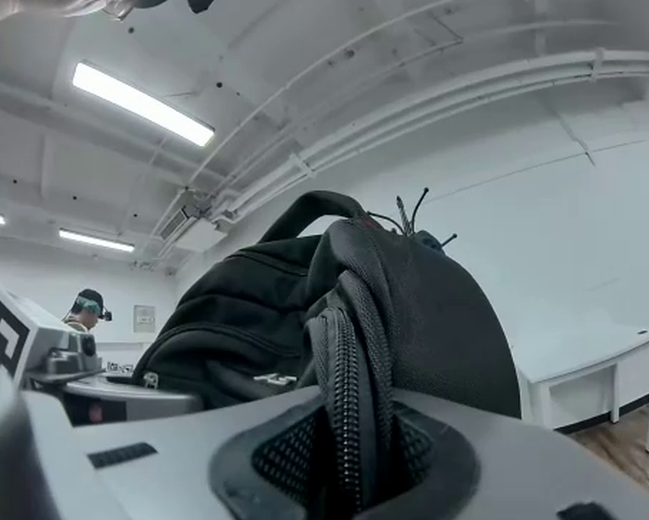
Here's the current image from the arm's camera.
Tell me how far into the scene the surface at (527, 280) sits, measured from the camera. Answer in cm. ~116 cm
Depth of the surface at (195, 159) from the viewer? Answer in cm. ~251 cm
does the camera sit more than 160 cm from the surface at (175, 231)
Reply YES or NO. YES
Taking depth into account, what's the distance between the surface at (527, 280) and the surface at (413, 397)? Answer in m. ~1.78 m
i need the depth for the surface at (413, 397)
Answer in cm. ~8 cm
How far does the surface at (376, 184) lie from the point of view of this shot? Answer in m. ~2.10 m
